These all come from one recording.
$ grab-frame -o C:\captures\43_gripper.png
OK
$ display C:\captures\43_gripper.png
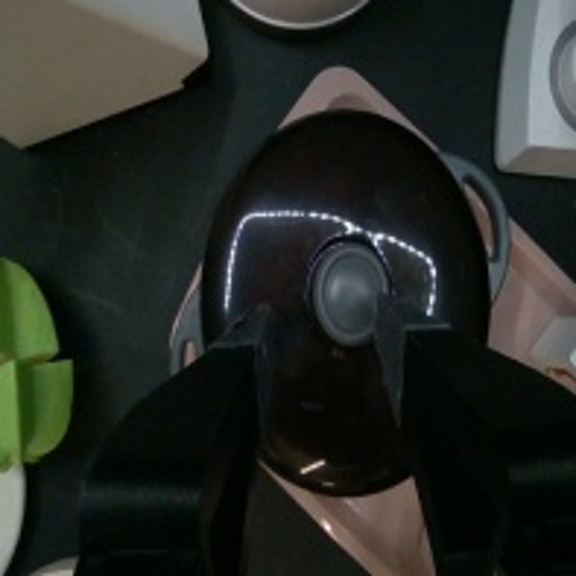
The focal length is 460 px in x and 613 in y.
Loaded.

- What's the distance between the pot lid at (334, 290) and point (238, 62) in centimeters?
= 13.5
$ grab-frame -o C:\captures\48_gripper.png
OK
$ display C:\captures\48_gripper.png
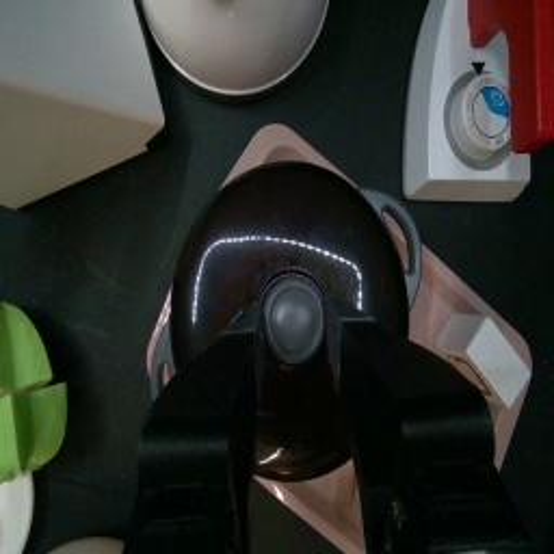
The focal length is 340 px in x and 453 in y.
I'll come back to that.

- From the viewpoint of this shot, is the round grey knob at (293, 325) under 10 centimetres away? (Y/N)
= N
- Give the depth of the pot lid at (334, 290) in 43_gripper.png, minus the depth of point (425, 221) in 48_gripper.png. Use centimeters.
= -7.6
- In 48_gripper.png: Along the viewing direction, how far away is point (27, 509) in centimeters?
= 20.5
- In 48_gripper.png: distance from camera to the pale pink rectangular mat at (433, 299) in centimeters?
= 23.0
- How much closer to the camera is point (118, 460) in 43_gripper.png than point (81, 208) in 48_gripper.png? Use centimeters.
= 14.5
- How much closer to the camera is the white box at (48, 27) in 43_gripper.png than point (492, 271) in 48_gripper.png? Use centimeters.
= 6.6
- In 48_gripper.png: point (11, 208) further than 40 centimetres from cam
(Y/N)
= N
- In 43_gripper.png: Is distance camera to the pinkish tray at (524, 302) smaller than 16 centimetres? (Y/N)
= N
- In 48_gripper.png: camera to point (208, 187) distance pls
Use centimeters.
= 22.5
